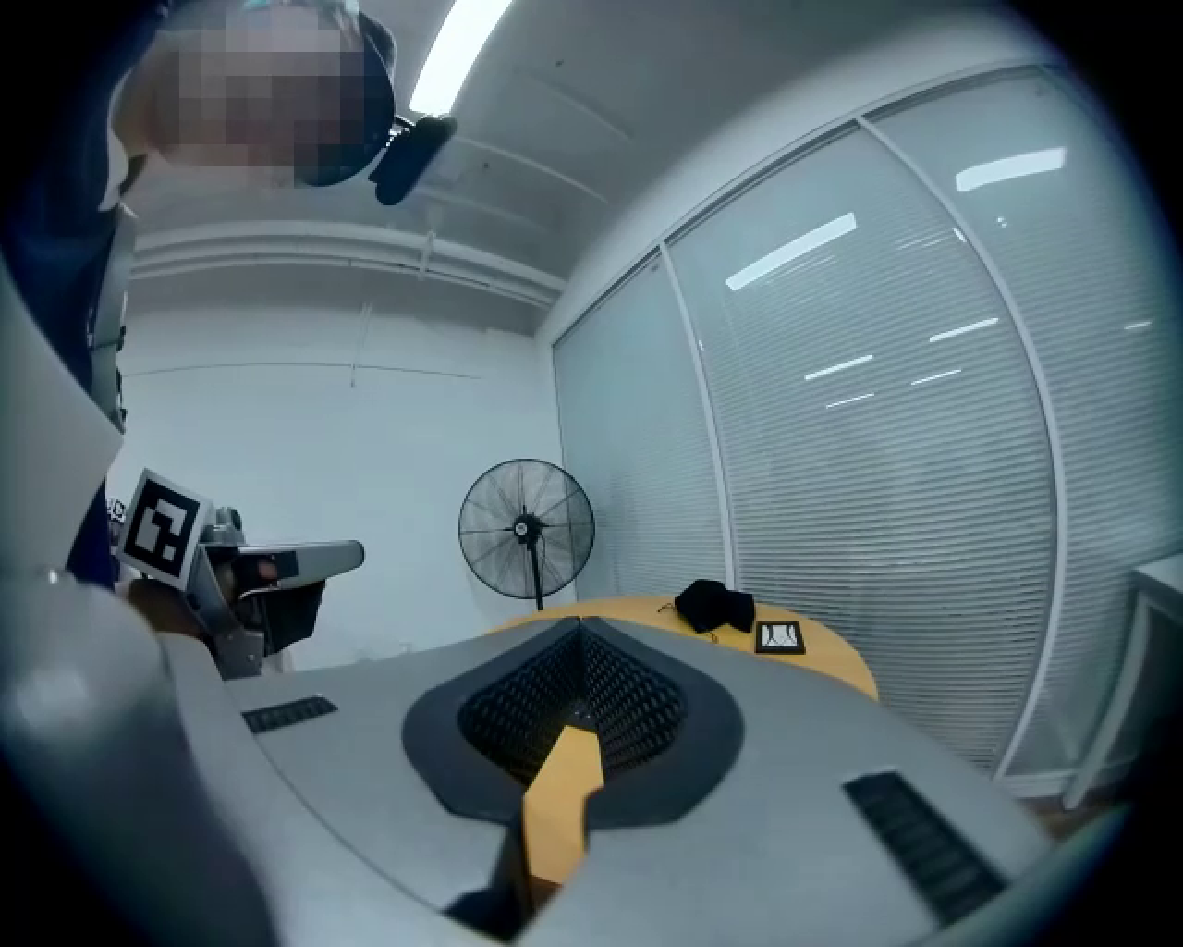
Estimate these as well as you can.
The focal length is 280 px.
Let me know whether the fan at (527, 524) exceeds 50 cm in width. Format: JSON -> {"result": true}
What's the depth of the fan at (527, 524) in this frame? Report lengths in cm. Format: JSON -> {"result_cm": 142.9}
